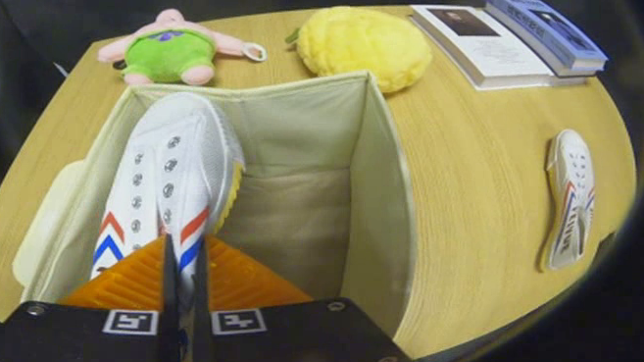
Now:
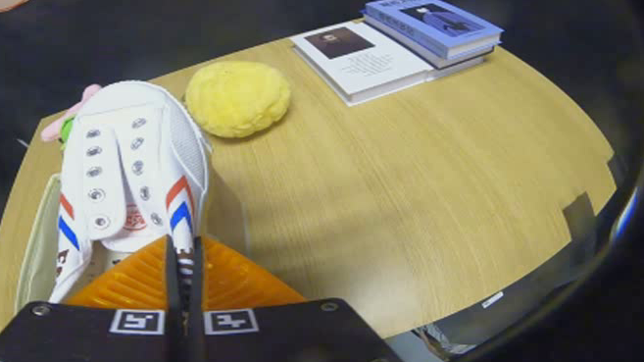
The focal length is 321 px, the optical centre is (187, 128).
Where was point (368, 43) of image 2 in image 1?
[493, 32]
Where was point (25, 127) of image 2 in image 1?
[71, 52]
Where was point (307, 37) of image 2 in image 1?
[429, 10]
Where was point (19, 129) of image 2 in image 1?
[62, 55]
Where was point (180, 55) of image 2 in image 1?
out of view
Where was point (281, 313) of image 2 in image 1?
on the gripper
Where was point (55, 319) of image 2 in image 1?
on the gripper
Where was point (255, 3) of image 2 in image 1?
out of view
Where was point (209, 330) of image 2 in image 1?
on the gripper
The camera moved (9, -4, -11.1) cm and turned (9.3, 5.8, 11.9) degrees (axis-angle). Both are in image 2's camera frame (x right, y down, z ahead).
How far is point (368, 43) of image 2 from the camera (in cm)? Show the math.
Same point in image 1: (493, 32)
Lens distortion: too large to triangulate
Estimated depth ~ 52.6 cm
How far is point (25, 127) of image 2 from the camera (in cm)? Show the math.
Same point in image 1: (71, 52)
Lens distortion: too large to triangulate
Estimated depth ~ 99.4 cm
